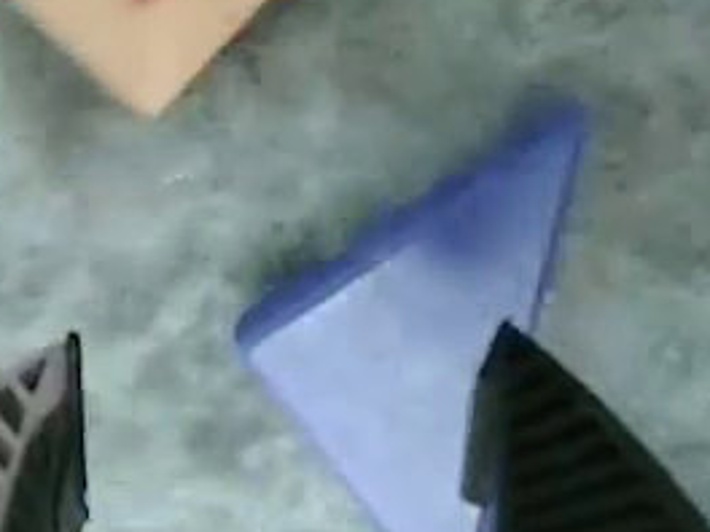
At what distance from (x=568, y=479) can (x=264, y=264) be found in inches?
2.14

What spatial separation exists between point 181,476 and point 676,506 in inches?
2.93

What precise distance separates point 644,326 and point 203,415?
55 millimetres

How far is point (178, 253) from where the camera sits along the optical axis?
5.75 inches

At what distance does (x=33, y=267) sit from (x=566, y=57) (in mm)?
67

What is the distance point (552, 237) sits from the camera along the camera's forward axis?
5.62 inches

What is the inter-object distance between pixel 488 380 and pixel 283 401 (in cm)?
3.7

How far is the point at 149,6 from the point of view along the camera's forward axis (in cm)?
12.5

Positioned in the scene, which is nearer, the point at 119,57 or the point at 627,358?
the point at 119,57

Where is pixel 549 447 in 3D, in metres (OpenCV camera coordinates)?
(0.016, 0.015, 0.108)

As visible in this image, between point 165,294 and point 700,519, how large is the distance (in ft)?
0.23

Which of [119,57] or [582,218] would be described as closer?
[119,57]

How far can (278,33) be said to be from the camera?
13.6 cm

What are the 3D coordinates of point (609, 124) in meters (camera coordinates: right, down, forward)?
(0.029, -0.016, 0.143)

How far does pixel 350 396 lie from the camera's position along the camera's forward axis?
149 millimetres

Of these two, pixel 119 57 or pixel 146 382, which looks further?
pixel 146 382

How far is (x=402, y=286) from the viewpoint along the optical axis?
144 mm

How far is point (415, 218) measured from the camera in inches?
5.57

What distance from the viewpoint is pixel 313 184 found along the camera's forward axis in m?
0.14

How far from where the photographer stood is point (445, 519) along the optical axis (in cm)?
15.6

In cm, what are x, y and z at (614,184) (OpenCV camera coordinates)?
(3.0, -1.0, 14.6)
